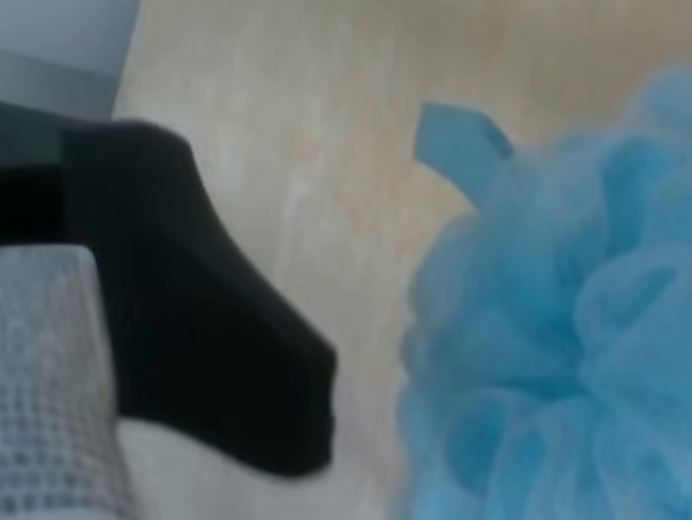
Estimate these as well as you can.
Q1. What distance is pixel column 199, row 77 from the camera at (cm)? Leave out the unit.
A1. 58.6

Q2. Seen from the camera, which is farther off, pixel column 606, row 492 or pixel column 690, row 39?
A2. pixel column 690, row 39

Q3. checking depth order, pixel column 650, row 308 or pixel column 442, row 41 nearer the camera?
A3. pixel column 650, row 308

Q4. Pixel column 682, row 434 closer than 40 centimeters to the lens? Return a boolean.
A4. True

Q5. Work out how far pixel column 361, row 138 is from the camera's viewpoint. [cm] Leave out the unit.
A5. 44.3

Q6. Checking: how far is pixel column 606, row 492 from pixel column 650, row 308 (cm)? Leave out the unit.
A6. 3.1

